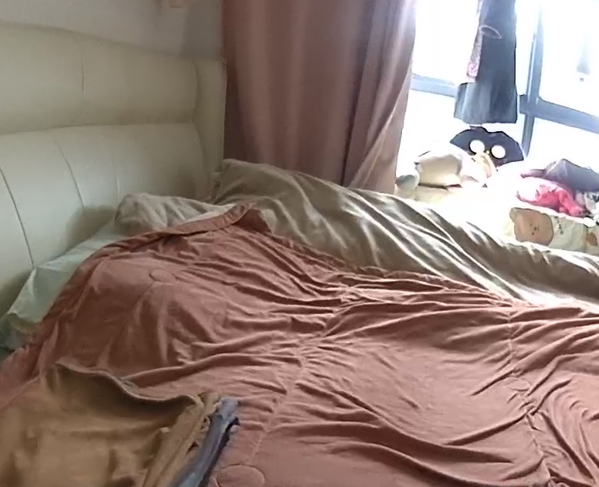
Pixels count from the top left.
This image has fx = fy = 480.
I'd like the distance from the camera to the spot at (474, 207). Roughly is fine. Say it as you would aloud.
one hundred seventy-seven centimetres
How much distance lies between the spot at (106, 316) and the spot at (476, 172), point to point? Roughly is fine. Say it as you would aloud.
one hundred fifty-two centimetres
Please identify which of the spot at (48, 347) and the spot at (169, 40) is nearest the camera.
the spot at (48, 347)
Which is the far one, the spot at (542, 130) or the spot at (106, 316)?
the spot at (542, 130)
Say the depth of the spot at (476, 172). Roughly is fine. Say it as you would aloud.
one hundred seventy-nine centimetres
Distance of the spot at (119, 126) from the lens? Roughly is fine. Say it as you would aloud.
one hundred twenty-six centimetres
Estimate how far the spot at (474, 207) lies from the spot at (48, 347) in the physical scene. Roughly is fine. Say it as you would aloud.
one hundred fifty-six centimetres
